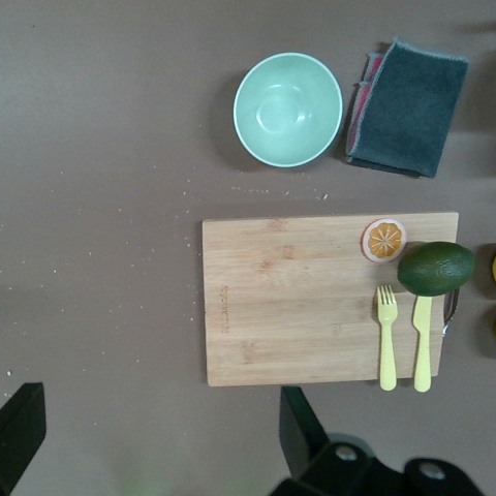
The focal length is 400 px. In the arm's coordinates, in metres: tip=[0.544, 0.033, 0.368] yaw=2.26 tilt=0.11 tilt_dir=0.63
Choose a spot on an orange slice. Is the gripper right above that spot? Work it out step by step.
Orange slice: pixel (383, 237)
Going straight down, the gripper lands at: (183, 232)
Offset right in the picture ≈ 0.258 m
Offset up in the picture ≈ -0.006 m
Picture right, in the arm's axes = (cos(yaw), sin(yaw)) = (cos(2.26), sin(2.26)) = (-0.636, 0.772)
Picture up, in the arm's axes = (-sin(yaw), cos(yaw)) = (-0.772, -0.636)
Move = offset right × picture right + offset up × picture up = 0.258 × (-0.636, 0.772) + (-0.006) × (-0.772, -0.636) = (-0.159, 0.203) m
Goal = tip + move = (0.544, 0.033) + (-0.159, 0.203) = (0.385, 0.236) m
Distance to move = √((-0.159)² + 0.203²) = 0.258 m
Lined up (within 0.02 m)? 0.258 ≥ 0.02, so no
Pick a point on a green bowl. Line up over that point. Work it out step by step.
Green bowl: pixel (287, 103)
Going straight down, the gripper lands at: (183, 232)
Offset right in the picture ≈ 0.128 m
Offset up in the picture ≈ 0.157 m
Picture right, in the arm's axes = (cos(yaw), sin(yaw)) = (cos(2.26), sin(2.26)) = (-0.636, 0.772)
Picture up, in the arm's axes = (-sin(yaw), cos(yaw)) = (-0.772, -0.636)
Move = offset right × picture right + offset up × picture up = 0.128 × (-0.636, 0.772) + 0.157 × (-0.772, -0.636) = (-0.203, -0.001) m
Goal = tip + move = (0.544, 0.033) + (-0.203, -0.001) = (0.341, 0.032) m
Distance to move = √((-0.203)² + (-0.001)²) = 0.203 m
Lined up before the move (within 0.02 m)? 0.203 ≥ 0.02, so no
